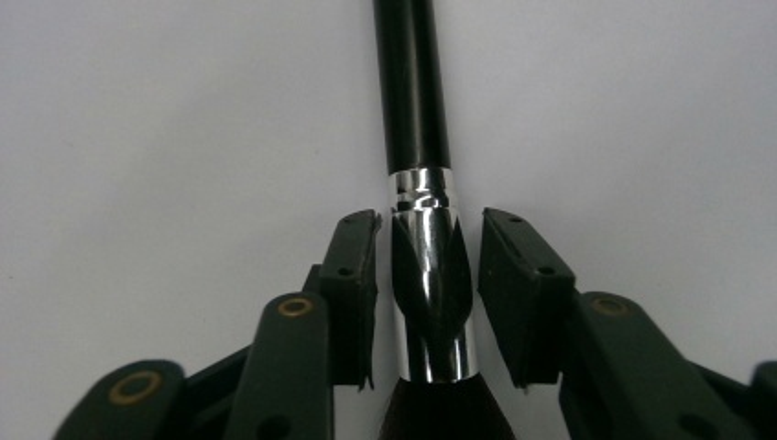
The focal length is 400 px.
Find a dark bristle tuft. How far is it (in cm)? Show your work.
Pixel: (451, 411)
Edge pixels: (389, 407), (497, 407)
Span in the image = 497 − 389 = 108 px
Real span ≈ 2.2 cm
Depth = focal length × real span ÷ span in the image = 400 × 2.2 ÷ 108 = 8.1 cm
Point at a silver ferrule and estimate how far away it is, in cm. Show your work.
Pixel: (429, 266)
Edge pixels: (424, 168), (439, 382)
Span in the image = √((439 − 424)² + (382 − 168)²) = 215 px
Real span ≈ 4.5 cm
Depth = focal length × real span ÷ span in the image = 400 × 4.5 ÷ 215 = 8.4 cm
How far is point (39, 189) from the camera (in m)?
0.127
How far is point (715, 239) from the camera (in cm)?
10.6
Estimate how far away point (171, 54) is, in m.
0.125
